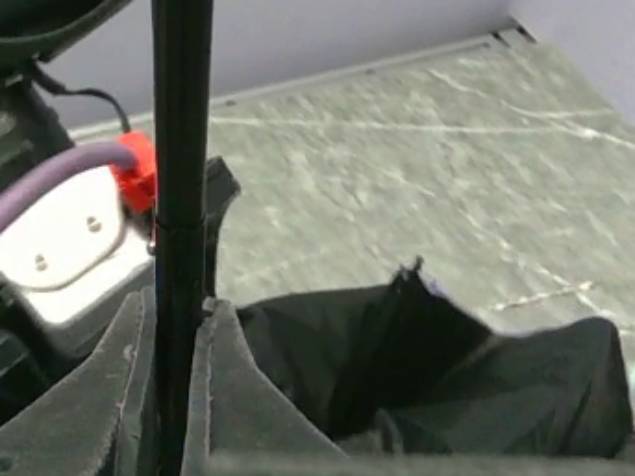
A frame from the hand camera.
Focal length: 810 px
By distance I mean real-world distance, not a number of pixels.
If I drew a straight line from the spot at <249, 428> to the spot at <63, 202>, how long would it be?
18.0cm
Find the distance between the spot at <587, 193> and the spot at <437, 50>.
22.8cm
please estimate depth for the spot at <63, 202>
24.6cm
Report the depth value at the spot at <295, 286>.
61.6cm
Guess how far the spot at <437, 50> is from the lens.
83.8cm
How far does the spot at <249, 428> lie from the point of view of this shot?
8.5cm
